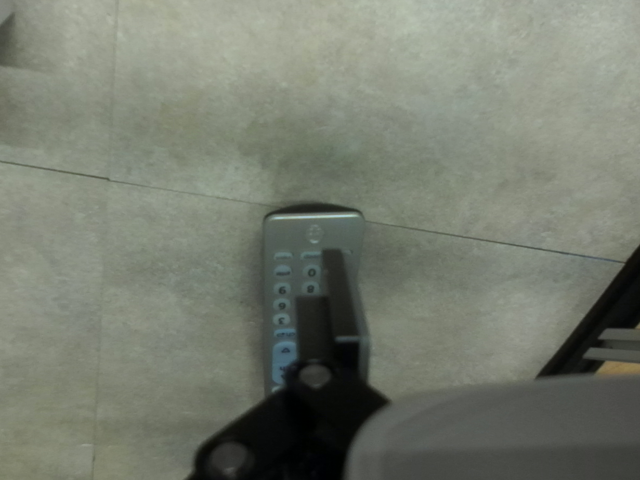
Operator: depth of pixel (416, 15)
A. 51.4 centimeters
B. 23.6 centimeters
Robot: B
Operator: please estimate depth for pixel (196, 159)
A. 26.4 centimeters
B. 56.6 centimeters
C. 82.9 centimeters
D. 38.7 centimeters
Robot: A
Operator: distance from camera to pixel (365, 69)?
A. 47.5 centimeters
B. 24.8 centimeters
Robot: B
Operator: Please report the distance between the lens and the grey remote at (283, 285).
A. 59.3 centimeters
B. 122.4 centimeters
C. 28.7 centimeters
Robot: C
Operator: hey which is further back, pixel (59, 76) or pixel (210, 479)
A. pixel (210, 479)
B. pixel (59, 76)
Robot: B
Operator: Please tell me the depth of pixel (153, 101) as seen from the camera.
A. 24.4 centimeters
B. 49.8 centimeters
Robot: A
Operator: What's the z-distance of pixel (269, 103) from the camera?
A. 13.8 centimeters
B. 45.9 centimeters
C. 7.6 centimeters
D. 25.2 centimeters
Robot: D
